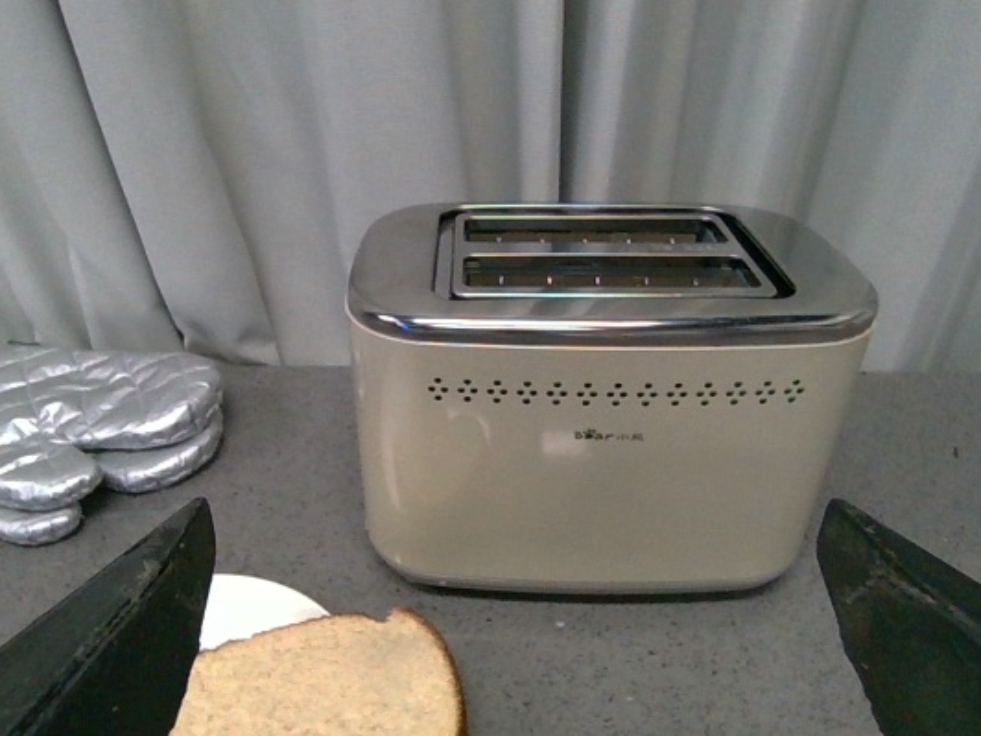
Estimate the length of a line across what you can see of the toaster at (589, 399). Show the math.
Actual size ~ 23.5 cm
Opposite edges: (356, 399), (847, 399)
Size in the image = 847 - 356 = 491 px
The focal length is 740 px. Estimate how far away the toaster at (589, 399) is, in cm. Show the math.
Distance from the camera = focal length * actual size / size in the image = 740 * 23.5 / 491 = 35.4 cm
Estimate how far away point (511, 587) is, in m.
0.402
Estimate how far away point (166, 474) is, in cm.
49.2
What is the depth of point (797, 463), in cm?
36.0
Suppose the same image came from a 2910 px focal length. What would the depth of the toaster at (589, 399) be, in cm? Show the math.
Distance from the camera = focal length * actual size / size in the image = 2910 * 23.5 / 491 = 139.3 cm
